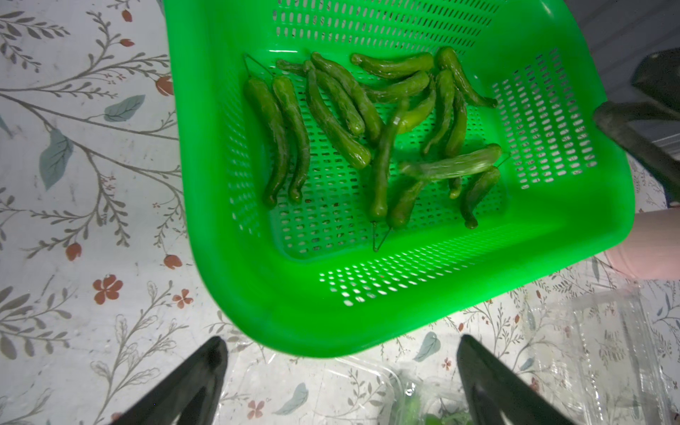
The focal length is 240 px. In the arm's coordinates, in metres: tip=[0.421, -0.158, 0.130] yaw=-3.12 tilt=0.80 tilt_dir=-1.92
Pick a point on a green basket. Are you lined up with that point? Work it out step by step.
Green basket: pixel (319, 297)
Where the gripper would land if lowered vertically: (328, 339)
Error right in the image ≈ 0.004 m
Error up in the image ≈ 0.015 m
Image right, in the arm's axes = (cos(yaw), sin(yaw)) = (cos(-3.12), sin(-3.12)) = (-1.000, -0.022)
Image up, in the arm's axes = (-sin(yaw), cos(yaw)) = (0.022, -1.000)
Move = error right × image right + error up × image up = 0.004 × (-1.000, -0.022) + 0.015 × (0.022, -1.000) = (-0.004, -0.015) m
Goal = tip + move = (0.421, -0.158) + (-0.004, -0.015) = (0.417, -0.173) m
Distance to move = √((-0.004)² + (-0.015)²) = 0.016 m
Lined up (within 0.02 m)? 0.016 < 0.02, so yes
